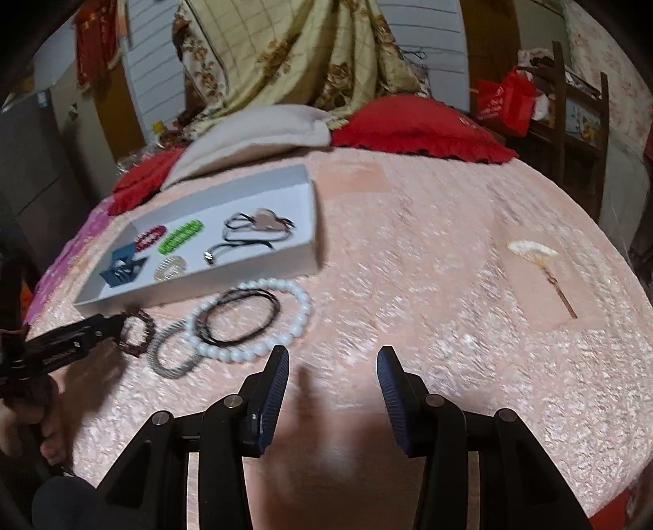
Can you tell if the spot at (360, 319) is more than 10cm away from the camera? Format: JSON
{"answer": true}
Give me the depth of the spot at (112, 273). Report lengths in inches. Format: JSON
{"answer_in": 9.6}
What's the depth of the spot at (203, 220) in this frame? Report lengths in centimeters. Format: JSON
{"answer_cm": 32.9}
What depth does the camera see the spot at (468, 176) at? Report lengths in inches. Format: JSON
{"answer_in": 12.6}
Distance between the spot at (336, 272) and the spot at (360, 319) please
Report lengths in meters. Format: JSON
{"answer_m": 0.052}
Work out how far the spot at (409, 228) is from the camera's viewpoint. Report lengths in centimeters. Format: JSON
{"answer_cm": 23.7}
